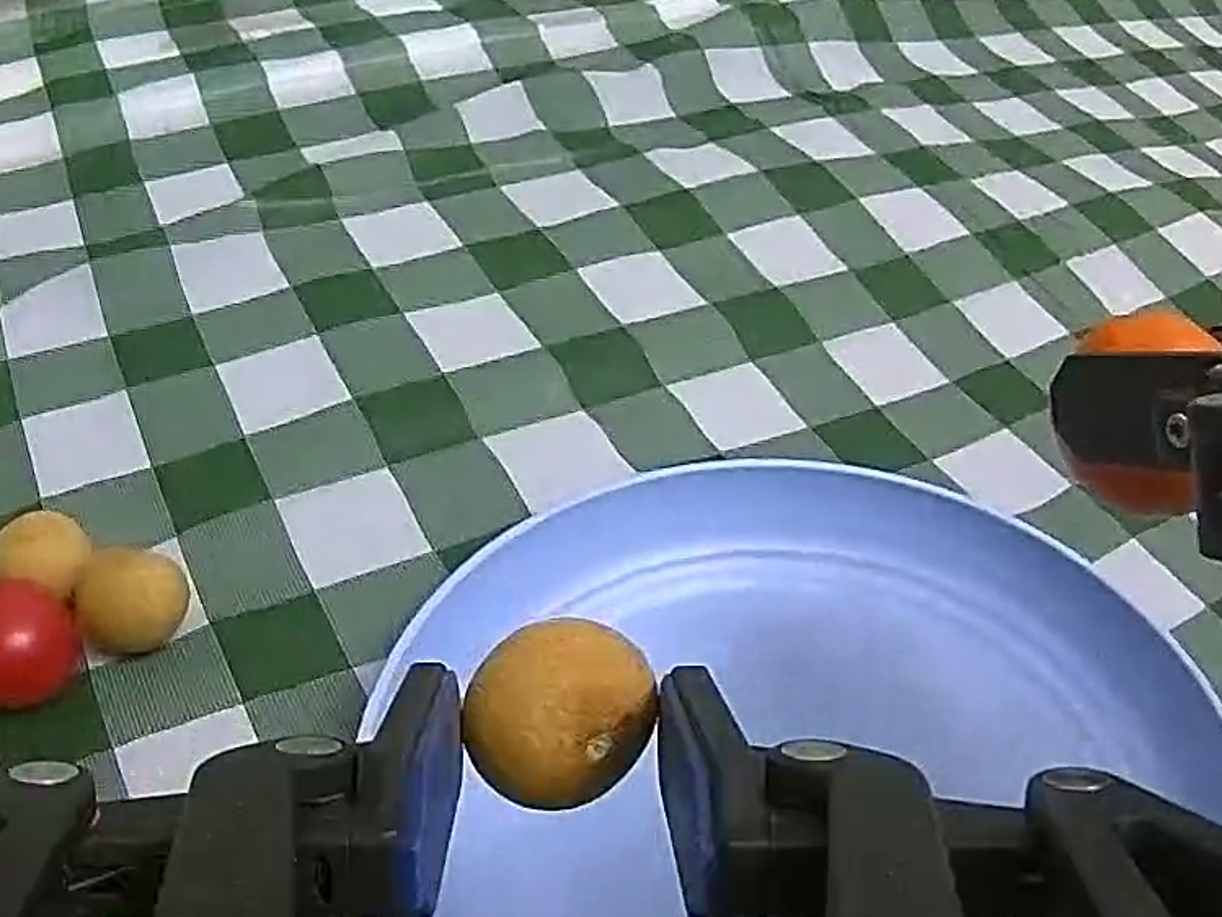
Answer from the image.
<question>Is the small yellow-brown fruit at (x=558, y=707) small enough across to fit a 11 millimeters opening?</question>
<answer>No.</answer>
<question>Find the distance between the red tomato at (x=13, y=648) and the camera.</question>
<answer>The red tomato at (x=13, y=648) has a depth from the camera of 257 millimeters.</answer>
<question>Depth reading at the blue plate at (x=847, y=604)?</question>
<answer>Seen from the camera, the blue plate at (x=847, y=604) lies at a depth of 299 millimeters.</answer>
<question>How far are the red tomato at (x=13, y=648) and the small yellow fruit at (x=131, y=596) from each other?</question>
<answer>From the red tomato at (x=13, y=648) to the small yellow fruit at (x=131, y=596) it is 31 millimeters.</answer>
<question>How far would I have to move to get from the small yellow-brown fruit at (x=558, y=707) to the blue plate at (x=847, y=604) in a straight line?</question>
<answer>distance from the small yellow-brown fruit at (x=558, y=707) to the blue plate at (x=847, y=604) is roughly 170 millimeters</answer>
